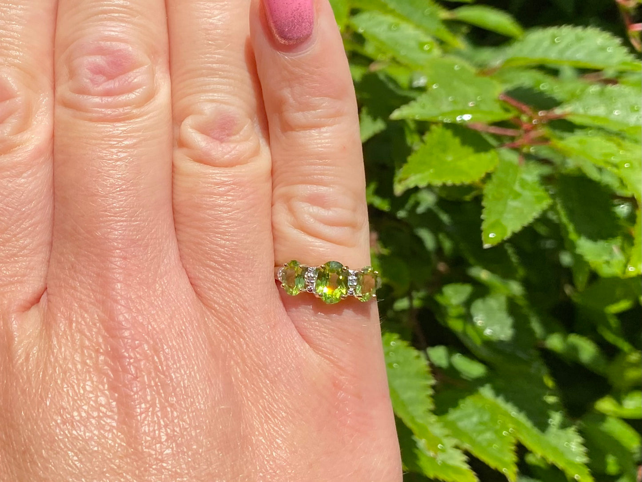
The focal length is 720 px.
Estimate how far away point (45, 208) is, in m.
0.113
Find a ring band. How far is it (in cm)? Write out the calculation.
Pixel: (328, 281)
Opposite edges: (275, 276), (380, 285)
Span in pixels = sqrt((380 - 275)^2 + (285 - 276)^2) = 105 px
Actual span: about 1.7 cm
Depth = focal length * actual span / span in pixels = 720 * 1.7 / 105 = 11.7 cm
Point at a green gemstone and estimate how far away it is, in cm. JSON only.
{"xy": [332, 282], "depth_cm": 11.5}
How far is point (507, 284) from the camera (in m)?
0.147
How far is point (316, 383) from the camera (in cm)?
11.6
